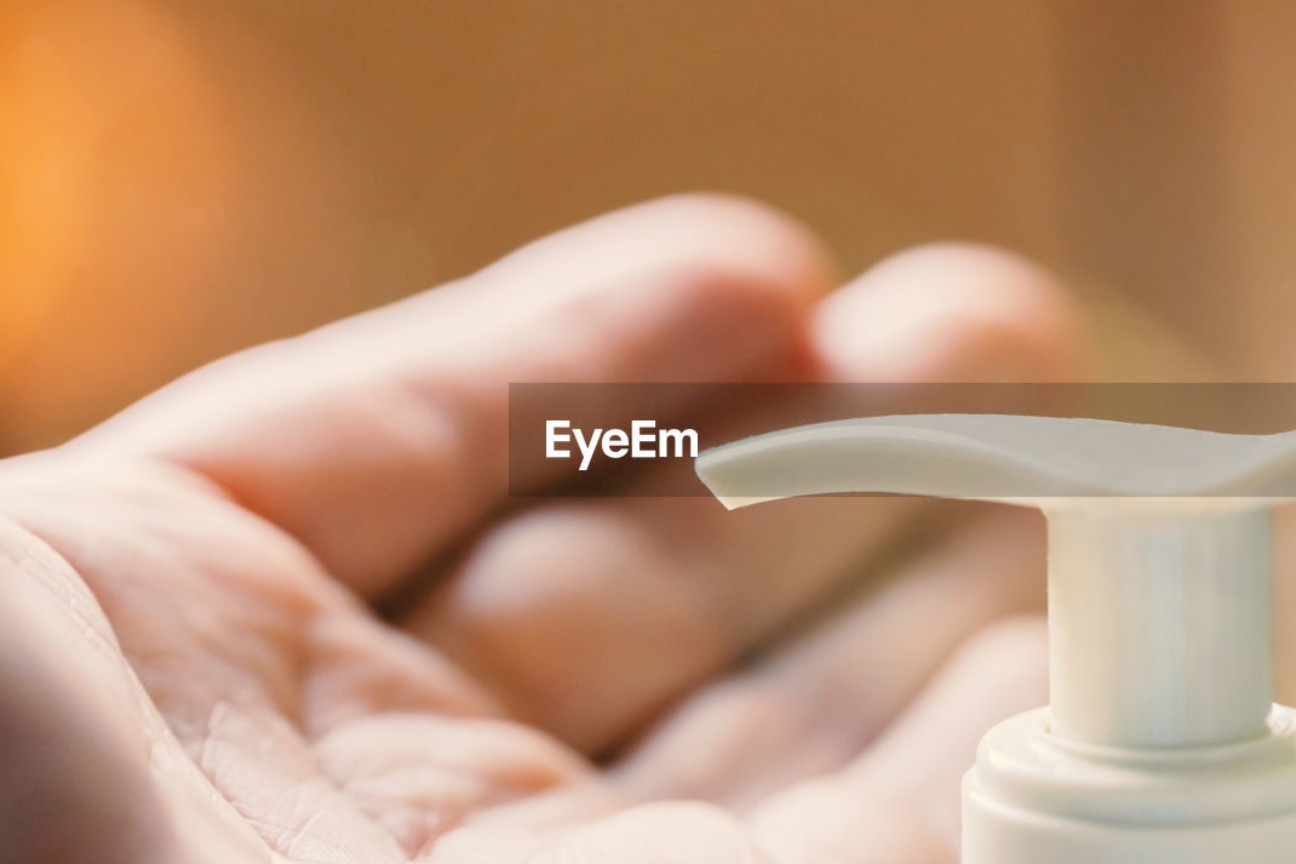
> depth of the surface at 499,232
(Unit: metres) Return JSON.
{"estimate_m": 0.189}
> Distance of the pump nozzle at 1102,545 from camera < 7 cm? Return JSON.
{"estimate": false}
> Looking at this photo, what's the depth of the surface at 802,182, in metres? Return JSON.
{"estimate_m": 0.187}
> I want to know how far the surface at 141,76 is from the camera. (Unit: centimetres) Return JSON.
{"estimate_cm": 18.4}
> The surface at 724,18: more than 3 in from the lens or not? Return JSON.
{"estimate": true}
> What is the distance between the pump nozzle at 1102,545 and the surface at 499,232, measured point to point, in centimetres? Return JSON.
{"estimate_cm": 8.6}
